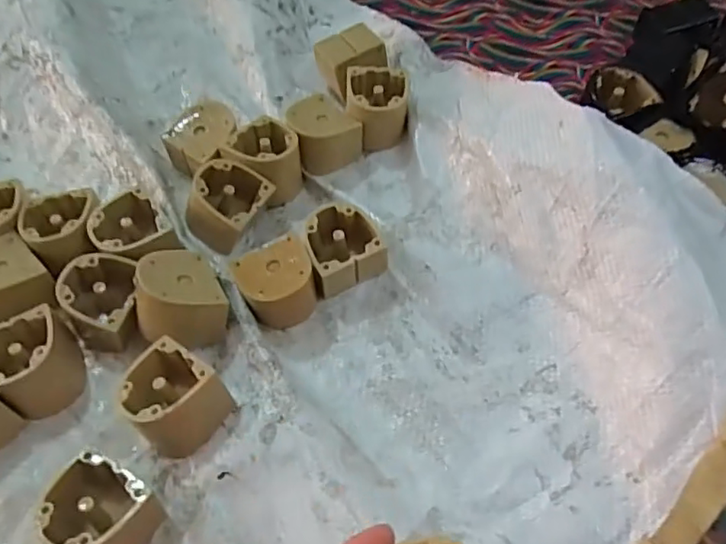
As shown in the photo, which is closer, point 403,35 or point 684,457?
point 684,457

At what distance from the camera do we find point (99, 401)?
0.353 m

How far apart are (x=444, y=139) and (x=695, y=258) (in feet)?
0.618

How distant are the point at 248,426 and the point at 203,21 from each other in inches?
15.87

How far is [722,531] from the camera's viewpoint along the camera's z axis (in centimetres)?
30.8

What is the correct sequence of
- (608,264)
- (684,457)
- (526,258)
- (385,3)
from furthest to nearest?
(385,3), (526,258), (608,264), (684,457)

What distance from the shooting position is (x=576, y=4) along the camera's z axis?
0.571m

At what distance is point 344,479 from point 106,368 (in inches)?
6.55

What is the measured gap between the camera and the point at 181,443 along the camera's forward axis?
31.9 cm

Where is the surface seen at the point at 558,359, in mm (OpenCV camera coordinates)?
(119, 53, 359)

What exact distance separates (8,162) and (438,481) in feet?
1.326

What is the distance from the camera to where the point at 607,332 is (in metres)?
0.343

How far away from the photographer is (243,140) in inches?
16.79

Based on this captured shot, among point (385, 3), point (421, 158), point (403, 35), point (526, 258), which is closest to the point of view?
point (526, 258)

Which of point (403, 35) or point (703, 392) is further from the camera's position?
point (403, 35)

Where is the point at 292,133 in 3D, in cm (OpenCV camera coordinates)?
(-5.0, -9.8, 42.0)

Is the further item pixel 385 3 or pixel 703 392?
pixel 385 3

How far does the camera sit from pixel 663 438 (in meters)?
0.310

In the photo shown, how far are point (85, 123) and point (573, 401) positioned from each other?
0.404 meters

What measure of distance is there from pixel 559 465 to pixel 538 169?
0.597 ft

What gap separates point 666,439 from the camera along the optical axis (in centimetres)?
30.9

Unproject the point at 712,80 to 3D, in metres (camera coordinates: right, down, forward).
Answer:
(0.235, -0.129, 0.397)

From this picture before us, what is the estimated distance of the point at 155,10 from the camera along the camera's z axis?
1.861ft
